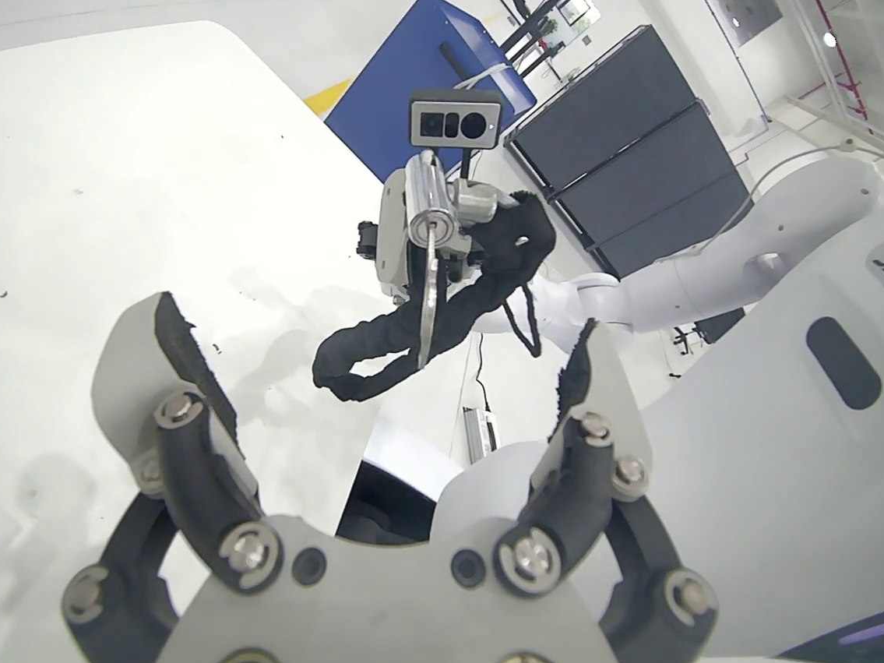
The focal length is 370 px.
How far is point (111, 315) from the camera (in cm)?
33.2
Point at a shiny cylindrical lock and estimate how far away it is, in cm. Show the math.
Position in the image: (429, 205)
Edges: (405, 201), (449, 196)
Size in pixels = sqrt((449 - 405)**2 + (201 - 196)**2) = 44 px
Physical size ~ 1.8 cm
Distance = focal length * physical size / size in pixels = 370 * 1.8 / 44 = 15.1 cm
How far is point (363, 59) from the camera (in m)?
2.514
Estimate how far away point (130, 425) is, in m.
0.077
